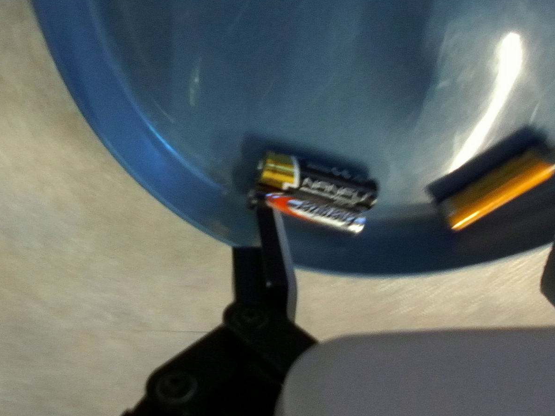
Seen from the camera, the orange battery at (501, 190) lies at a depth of 207 millimeters.
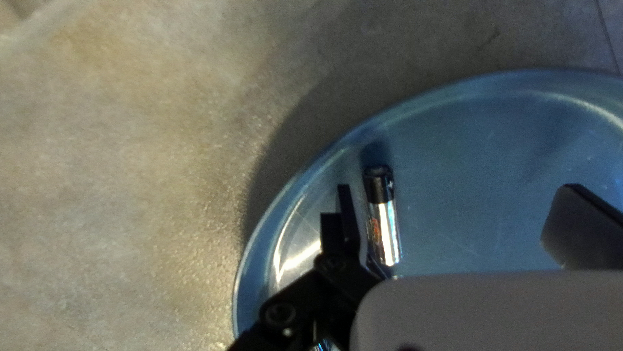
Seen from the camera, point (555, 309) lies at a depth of 72 millimeters.
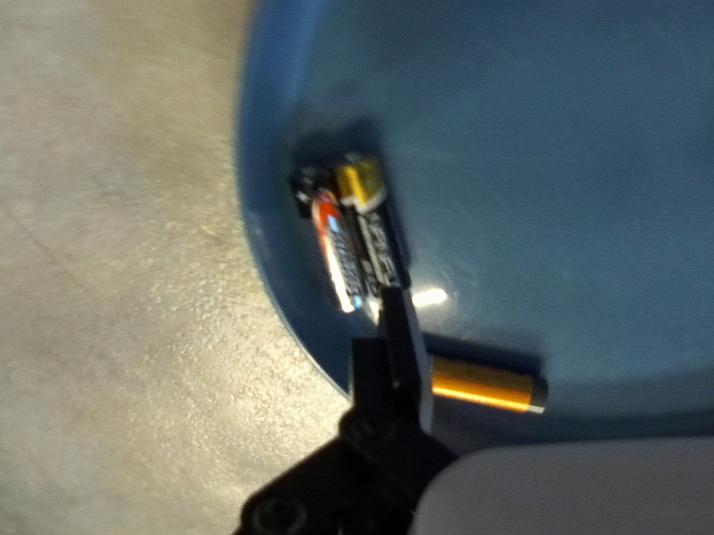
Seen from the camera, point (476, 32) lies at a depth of 176 millimeters.
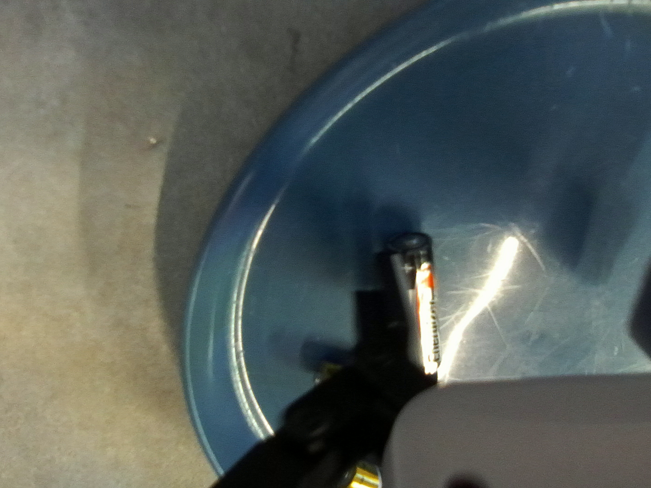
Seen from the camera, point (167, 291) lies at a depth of 166 millimeters.
